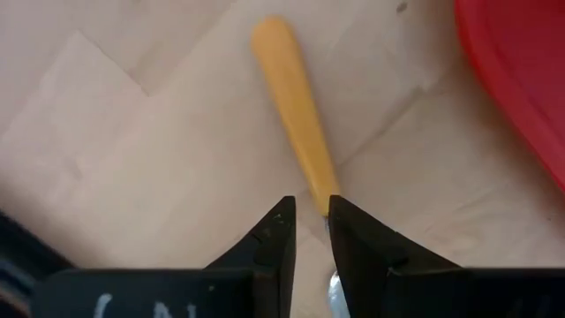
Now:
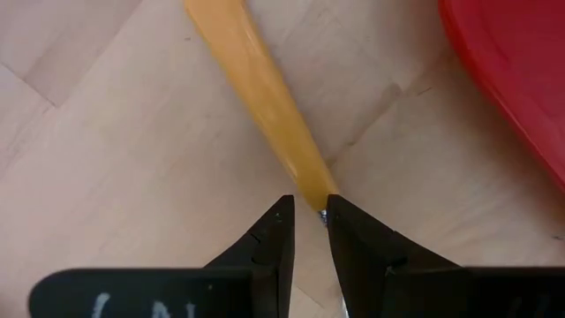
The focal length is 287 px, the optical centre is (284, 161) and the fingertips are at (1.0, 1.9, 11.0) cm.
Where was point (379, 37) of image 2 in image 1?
[408, 47]
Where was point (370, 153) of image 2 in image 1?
[391, 145]
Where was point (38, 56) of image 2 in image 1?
[139, 56]
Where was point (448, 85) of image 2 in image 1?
[464, 87]
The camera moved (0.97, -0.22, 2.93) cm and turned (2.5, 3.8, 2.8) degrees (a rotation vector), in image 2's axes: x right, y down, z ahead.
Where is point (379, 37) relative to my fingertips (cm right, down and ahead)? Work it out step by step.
Same point in image 1: (408, 47)
Lens distortion: small
With the camera's turn undone = (408, 47) rotated by (-2.5, -3.8, -2.8) degrees = (379, 59)
Shift in y = 59 - 37 = 22 px
Pixels from centre = 59 - 161 = -102 px
Depth = (focal length * move down - pixels from centre * move ahead) / shift = (287 * (-0.22) - (-102) * 2.93) / 22 = (-63.14 - (-298.86)) / 22 = 235.72 / 22 = 10.7 cm
Right of the camera = (x - centre x) * depth / focal length = (379 - 284) * 10.7 / 287 = 3.5 cm
Down from the camera = (y - centre y) * depth / focal length = (37 - 161) * 10.7 / 287 = -4.6 cm
Offset = (right, down, depth) - fingertips = (3.5, -4.6, 10.7) - (1.0, 1.9, 11.0) = (2.5, -6.5, -0.3) cm
Would the fingertips close on that exact spot? no
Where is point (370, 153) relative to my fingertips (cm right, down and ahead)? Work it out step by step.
Same point in image 1: (391, 145)
Lens distortion: small
With the camera's turn undone = (391, 145) rotated by (-2.5, -3.8, -2.8) degrees = (369, 153)
Shift in x = 369 - 370 = -1 px, too small to triangulate
Depth ~ 11.6 cm
Right of the camera = (x - centre x) * depth / focal length = (370 - 284) * 11.6 / 287 = 3.5 cm
Down from the camera = (y - centre y) * depth / focal length = (153 - 161) * 11.6 / 287 = -0.3 cm
Offset = (right, down, depth) - fingertips = (3.5, -0.3, 11.6) - (1.0, 1.9, 11.0) = (2.5, -2.2, 0.6) cm
Would the fingertips close on that exact spot? no
